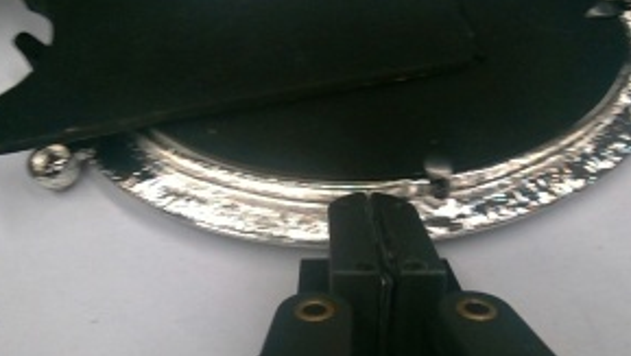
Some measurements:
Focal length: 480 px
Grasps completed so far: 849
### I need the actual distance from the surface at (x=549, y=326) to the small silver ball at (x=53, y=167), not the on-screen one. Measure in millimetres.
125 millimetres

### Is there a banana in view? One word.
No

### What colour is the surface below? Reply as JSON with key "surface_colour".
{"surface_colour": "white"}

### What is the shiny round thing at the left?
A small silver ball

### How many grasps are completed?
So far, 849 grasps have been completed.

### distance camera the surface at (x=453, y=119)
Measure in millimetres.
115 millimetres

